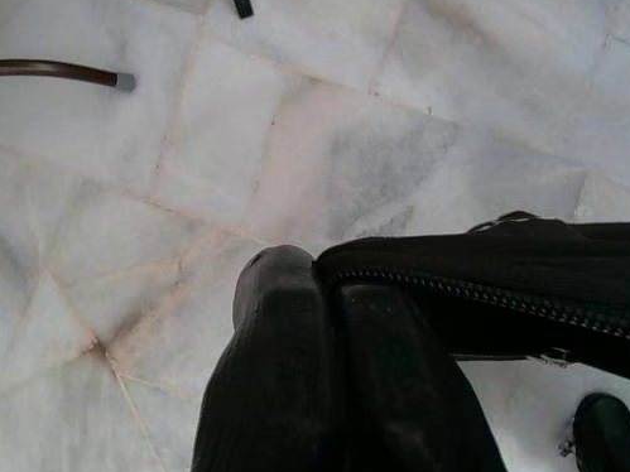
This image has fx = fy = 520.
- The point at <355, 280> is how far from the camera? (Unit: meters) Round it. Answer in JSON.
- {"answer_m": 0.08}
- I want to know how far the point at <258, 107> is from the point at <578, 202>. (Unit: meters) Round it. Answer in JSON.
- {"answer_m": 0.46}
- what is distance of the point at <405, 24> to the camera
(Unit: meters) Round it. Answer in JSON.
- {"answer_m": 0.73}
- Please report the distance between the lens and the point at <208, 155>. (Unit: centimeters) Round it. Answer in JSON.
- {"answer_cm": 71}
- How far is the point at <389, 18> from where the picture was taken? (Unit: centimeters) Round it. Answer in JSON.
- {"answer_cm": 73}
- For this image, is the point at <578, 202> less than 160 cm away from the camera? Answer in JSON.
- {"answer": true}
